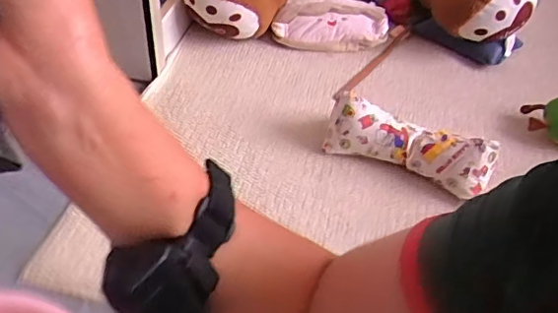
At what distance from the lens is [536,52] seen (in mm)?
1491

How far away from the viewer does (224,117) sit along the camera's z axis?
46.45 inches

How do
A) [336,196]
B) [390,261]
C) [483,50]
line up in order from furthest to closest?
[483,50] → [336,196] → [390,261]

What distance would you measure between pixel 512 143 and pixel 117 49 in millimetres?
874

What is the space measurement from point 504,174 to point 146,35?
795 mm

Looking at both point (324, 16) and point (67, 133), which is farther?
point (324, 16)

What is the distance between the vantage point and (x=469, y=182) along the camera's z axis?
1.023m

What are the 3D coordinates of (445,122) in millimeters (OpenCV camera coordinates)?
(405, -83, 1345)

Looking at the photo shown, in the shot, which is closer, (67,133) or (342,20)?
(67,133)

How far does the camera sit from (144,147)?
275 mm

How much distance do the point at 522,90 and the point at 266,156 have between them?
31.04 inches

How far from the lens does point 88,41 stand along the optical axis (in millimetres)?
248

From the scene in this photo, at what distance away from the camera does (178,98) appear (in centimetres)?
125.1

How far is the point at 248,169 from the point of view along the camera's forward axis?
1053 mm

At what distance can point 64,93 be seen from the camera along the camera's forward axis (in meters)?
0.247

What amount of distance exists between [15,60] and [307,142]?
93.8 centimetres

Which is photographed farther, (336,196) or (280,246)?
(336,196)

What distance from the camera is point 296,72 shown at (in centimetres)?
134.9

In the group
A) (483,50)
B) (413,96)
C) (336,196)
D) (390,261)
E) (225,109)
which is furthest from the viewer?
(483,50)

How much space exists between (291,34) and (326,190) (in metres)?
0.552

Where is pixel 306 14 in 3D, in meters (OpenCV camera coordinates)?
(0.071, -0.372, 1.440)

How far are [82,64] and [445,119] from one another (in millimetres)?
1208

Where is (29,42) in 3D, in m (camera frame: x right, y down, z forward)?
(-0.107, -0.049, 0.237)
